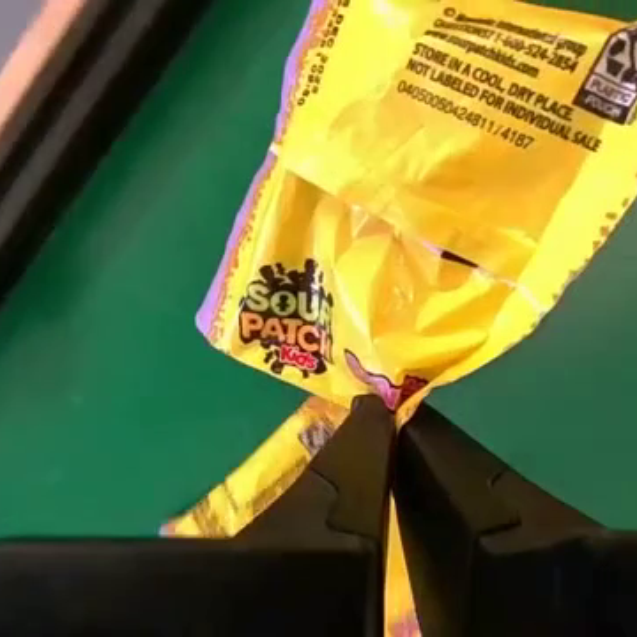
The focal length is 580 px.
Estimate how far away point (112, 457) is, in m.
0.17
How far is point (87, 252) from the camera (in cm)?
16.9
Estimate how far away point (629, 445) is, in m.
0.15
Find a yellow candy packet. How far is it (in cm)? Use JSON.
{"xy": [485, 115], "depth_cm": 8.3}
